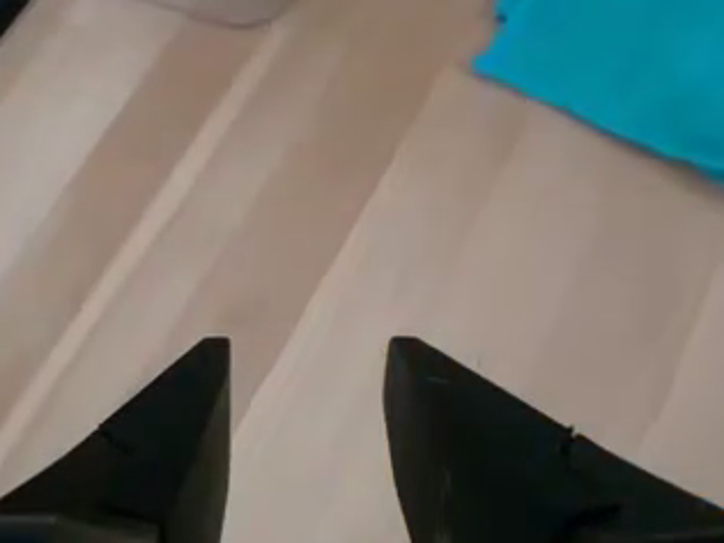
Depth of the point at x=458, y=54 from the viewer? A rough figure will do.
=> 376 mm
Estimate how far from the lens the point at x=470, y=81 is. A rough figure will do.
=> 369 mm
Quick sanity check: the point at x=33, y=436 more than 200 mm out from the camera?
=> yes
